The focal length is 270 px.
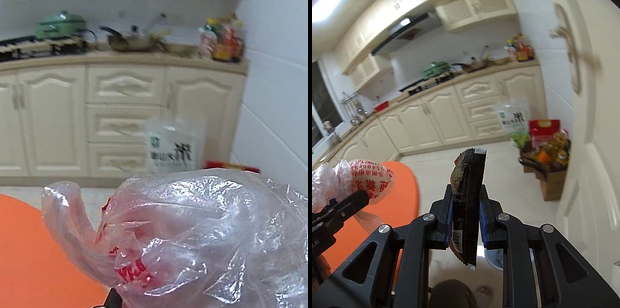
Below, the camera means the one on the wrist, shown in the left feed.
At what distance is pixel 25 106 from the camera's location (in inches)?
55.21

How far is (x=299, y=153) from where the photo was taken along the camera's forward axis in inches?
32.92

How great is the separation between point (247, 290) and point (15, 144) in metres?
1.661

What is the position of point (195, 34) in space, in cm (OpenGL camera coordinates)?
(25.0, 82.9, -177.6)

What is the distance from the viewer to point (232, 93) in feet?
4.646

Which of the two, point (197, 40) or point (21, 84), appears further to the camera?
point (197, 40)

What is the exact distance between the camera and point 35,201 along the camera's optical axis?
1.463 m

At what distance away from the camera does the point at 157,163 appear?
1.466 metres

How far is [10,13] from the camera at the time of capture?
1625 mm

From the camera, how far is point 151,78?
138.1 cm

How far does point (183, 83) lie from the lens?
1393 millimetres

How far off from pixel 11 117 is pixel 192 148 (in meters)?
1.042

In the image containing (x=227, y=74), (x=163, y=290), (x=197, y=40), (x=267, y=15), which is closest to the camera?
(x=163, y=290)

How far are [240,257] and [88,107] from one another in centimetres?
143.5

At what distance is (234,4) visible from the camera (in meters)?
1.586

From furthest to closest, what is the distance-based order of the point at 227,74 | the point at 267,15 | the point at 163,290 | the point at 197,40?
the point at 197,40, the point at 227,74, the point at 267,15, the point at 163,290

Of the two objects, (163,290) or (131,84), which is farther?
(131,84)

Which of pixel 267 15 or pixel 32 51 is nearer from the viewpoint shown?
pixel 267 15

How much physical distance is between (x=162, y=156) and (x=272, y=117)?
0.613m

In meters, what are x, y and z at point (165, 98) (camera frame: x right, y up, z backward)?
(0.052, 0.289, -1.425)

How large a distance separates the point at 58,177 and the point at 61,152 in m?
0.171

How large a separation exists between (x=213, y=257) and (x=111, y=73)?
54.39 inches

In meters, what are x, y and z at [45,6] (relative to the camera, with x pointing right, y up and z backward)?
(-0.797, 1.045, -1.637)
